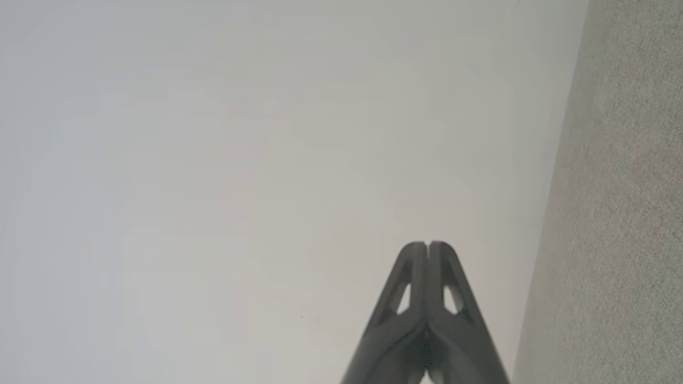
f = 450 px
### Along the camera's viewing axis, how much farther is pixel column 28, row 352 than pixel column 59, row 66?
14.9 centimeters.

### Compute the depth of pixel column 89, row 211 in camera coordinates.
58.5 centimeters.

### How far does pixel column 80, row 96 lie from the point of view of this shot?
53.5 centimeters.

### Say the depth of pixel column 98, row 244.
60.3 centimeters.

